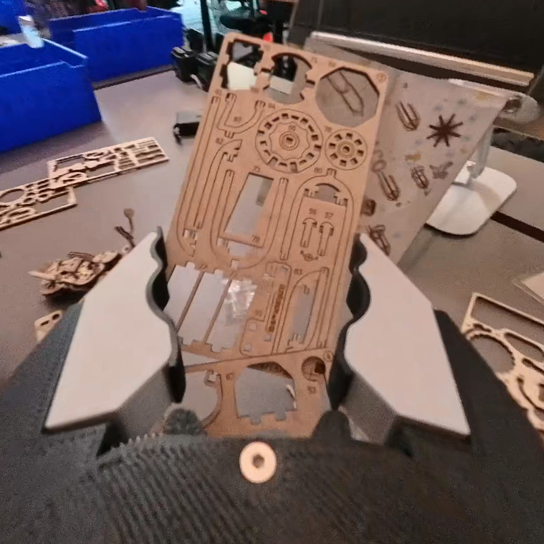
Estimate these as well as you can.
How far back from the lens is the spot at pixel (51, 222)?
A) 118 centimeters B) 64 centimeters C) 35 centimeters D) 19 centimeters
C) 35 centimeters
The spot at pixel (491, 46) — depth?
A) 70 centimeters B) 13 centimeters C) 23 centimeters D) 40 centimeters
C) 23 centimeters
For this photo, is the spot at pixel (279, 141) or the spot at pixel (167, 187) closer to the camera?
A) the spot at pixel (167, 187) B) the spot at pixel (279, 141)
B) the spot at pixel (279, 141)
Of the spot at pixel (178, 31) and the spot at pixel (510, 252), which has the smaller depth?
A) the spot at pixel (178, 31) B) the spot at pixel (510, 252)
B) the spot at pixel (510, 252)
